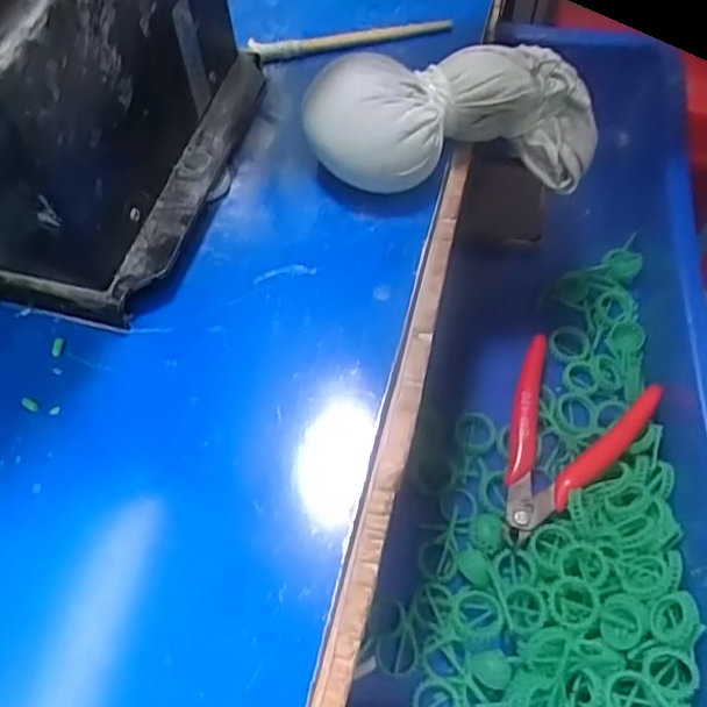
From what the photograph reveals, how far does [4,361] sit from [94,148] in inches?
3.67

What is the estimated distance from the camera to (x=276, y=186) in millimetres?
310

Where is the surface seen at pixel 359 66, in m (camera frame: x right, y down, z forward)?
(0.003, -0.121, 0.289)

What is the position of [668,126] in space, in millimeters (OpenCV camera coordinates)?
(201, -146, 440)

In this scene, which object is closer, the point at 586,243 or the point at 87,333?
the point at 87,333

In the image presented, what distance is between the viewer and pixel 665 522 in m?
0.349

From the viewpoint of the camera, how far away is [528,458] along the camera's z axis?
37.5 centimetres

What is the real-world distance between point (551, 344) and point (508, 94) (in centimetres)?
17.3

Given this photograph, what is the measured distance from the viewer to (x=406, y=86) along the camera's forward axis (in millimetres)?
286

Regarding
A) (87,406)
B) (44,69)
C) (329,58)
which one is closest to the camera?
(44,69)

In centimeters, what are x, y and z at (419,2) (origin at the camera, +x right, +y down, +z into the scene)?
(3.4, -18.2, 35.6)

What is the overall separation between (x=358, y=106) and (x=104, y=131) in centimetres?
9.8

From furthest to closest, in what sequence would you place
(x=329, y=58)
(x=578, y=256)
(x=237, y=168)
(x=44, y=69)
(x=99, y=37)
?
(x=578, y=256)
(x=329, y=58)
(x=237, y=168)
(x=99, y=37)
(x=44, y=69)

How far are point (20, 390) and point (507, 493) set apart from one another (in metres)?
0.243

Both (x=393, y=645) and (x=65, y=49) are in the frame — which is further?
(x=393, y=645)

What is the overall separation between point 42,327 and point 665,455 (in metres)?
0.314

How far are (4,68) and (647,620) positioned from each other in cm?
33.9

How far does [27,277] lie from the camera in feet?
0.877

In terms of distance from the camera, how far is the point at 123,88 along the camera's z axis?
24.4 cm

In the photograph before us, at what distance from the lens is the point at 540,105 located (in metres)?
0.306

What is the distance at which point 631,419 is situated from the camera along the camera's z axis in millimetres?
378

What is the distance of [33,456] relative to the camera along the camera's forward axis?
248 mm

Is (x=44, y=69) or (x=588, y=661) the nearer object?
(x=44, y=69)
